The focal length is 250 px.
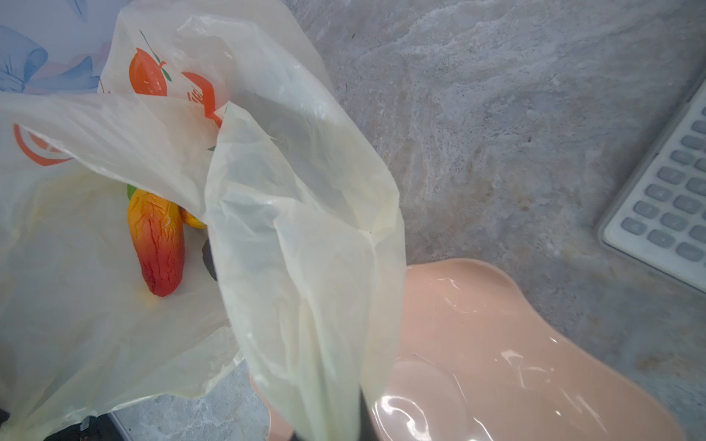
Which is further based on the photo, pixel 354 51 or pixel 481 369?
pixel 354 51

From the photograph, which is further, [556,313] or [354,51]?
[354,51]

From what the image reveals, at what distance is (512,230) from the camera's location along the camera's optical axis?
0.639 ft

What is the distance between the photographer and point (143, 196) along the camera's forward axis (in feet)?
0.78

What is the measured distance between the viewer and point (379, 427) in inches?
8.51

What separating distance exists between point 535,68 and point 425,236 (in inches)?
5.90

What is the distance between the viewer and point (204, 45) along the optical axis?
168mm

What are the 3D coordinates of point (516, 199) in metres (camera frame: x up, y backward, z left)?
(0.016, -0.195, -0.144)

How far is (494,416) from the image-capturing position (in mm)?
184

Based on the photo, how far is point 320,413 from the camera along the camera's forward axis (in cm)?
6.3

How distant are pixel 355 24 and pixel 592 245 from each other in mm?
274

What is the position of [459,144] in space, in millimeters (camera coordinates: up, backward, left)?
(61, -212, -108)

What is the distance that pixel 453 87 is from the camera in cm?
21.6

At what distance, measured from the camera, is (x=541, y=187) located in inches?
7.45

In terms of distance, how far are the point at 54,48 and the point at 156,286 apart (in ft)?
1.51

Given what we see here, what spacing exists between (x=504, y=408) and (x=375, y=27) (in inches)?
12.85

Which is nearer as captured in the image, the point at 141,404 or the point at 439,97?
the point at 439,97

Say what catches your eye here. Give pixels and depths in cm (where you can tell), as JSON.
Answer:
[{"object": "bag", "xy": [305, 305]}, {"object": "grey keypad", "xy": [666, 193]}, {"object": "red-yellow fruit", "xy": [158, 240], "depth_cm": 24.7}]
